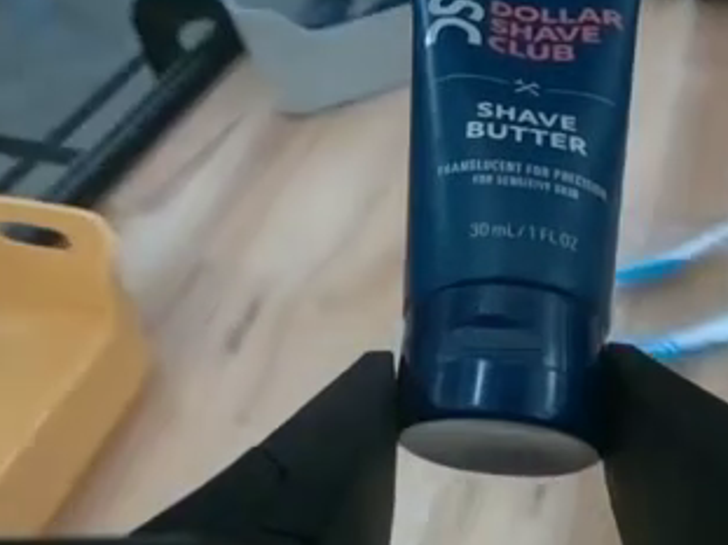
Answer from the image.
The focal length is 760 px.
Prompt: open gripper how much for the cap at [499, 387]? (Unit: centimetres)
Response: Somewhere near 2.5 cm.

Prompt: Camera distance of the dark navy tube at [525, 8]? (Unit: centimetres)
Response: Looks like 10.7 cm.

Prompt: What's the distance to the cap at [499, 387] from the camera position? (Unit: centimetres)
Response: About 9.1 cm.

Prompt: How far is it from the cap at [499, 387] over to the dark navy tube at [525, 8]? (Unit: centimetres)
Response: Roughly 5.3 cm.

